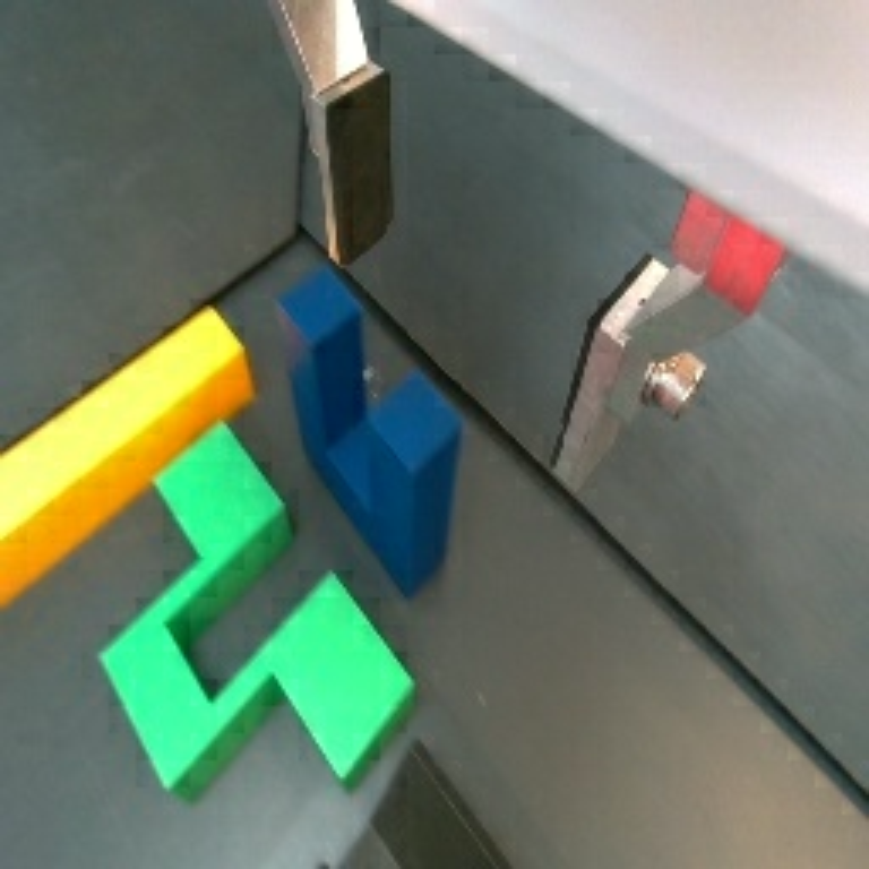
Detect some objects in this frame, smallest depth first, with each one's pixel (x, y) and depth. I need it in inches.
- blue block: [388, 466]; 9.2 in
- green block: [324, 660]; 9.9 in
- yellow block: [76, 473]; 11.2 in

